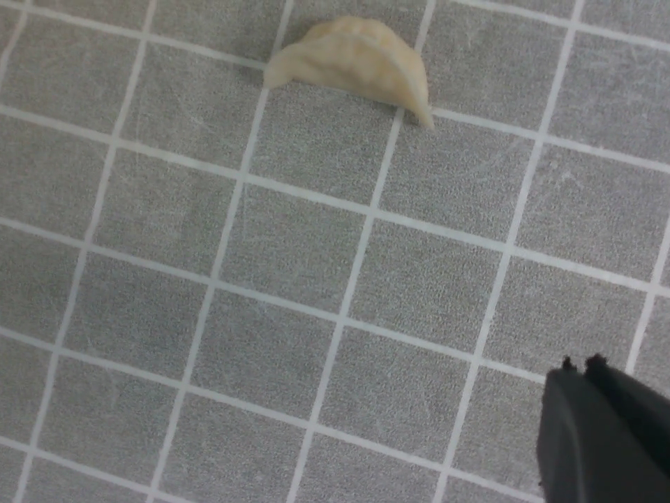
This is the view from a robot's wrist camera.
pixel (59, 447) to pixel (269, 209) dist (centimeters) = 11.6
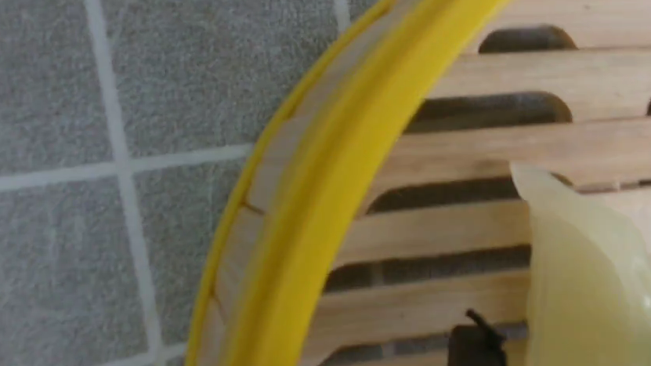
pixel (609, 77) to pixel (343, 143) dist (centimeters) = 7.9
